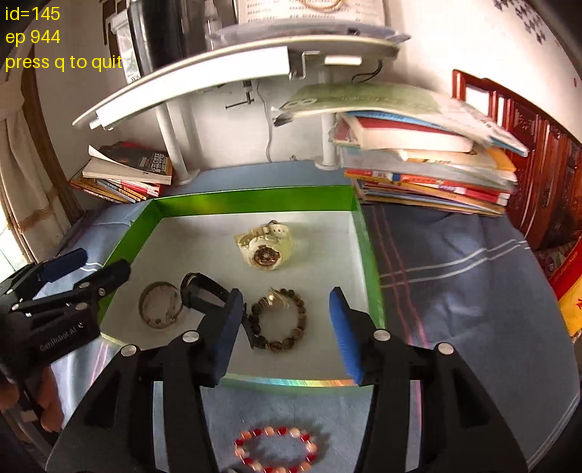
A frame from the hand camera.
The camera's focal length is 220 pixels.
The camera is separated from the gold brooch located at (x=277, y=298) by 22.0 cm.
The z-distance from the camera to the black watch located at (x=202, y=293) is 23.8 cm.
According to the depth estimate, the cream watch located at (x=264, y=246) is 23.9 cm from the camera.
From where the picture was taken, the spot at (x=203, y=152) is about 51.9 cm away.
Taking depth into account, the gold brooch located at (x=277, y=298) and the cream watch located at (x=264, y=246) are 5.8 cm apart.
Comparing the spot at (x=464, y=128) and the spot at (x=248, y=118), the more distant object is the spot at (x=248, y=118).
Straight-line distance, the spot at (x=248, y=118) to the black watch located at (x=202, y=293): 39.9 cm.
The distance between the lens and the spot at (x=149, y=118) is 43.8 cm.
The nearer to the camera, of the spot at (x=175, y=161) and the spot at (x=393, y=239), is the spot at (x=393, y=239).
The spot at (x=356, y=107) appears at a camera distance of 19.5 cm.
